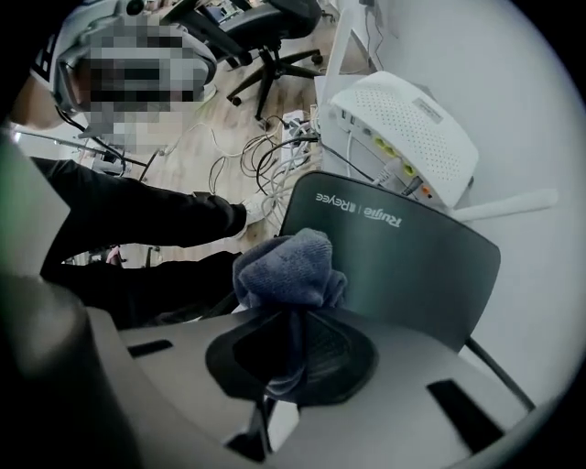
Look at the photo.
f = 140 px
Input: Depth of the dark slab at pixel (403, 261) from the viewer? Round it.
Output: 9 centimetres.
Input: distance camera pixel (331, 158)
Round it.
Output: 15 centimetres.
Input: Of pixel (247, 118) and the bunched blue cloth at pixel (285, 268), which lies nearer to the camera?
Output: The bunched blue cloth at pixel (285, 268).
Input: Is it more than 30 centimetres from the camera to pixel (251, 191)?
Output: Yes.
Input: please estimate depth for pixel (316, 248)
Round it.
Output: 10 centimetres.
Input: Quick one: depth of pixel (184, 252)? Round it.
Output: 78 centimetres.
